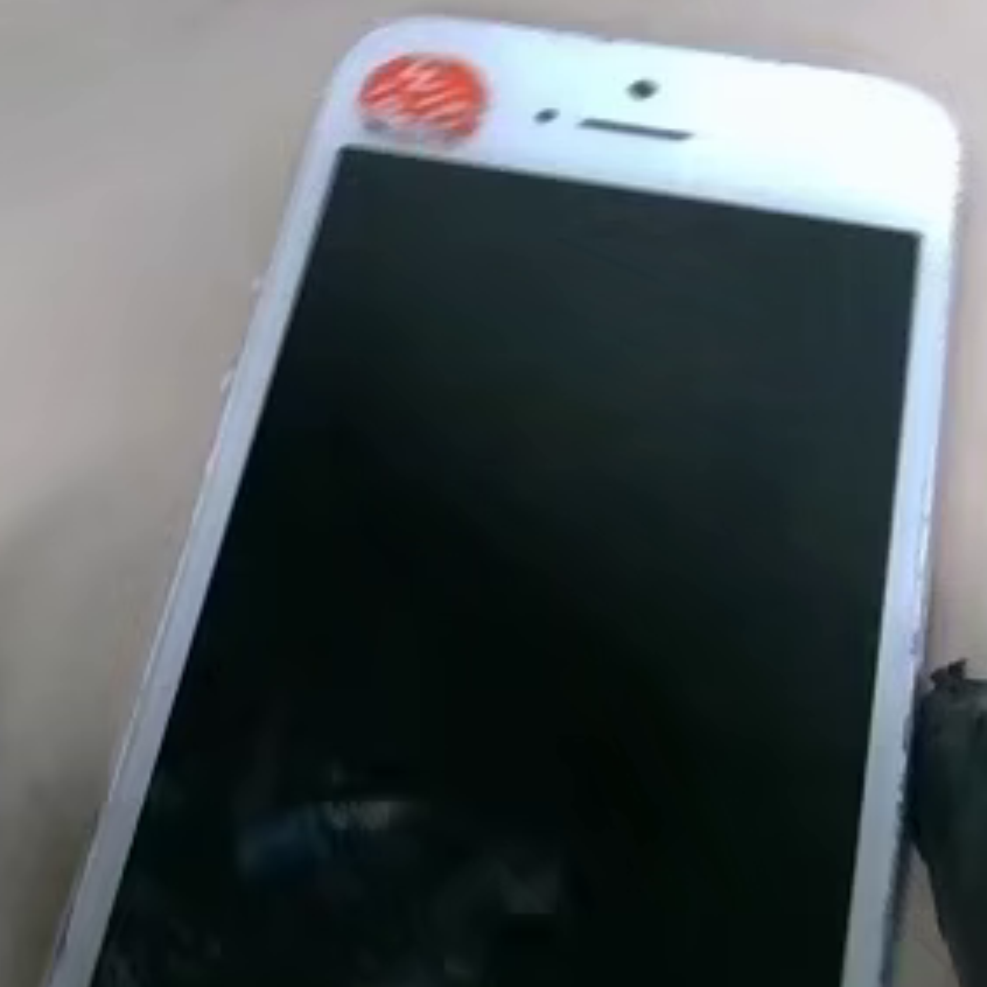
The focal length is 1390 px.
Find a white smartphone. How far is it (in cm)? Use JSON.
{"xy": [453, 740], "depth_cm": 9.5}
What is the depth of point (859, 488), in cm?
10.0
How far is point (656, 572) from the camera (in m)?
0.099
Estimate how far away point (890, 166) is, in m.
0.110
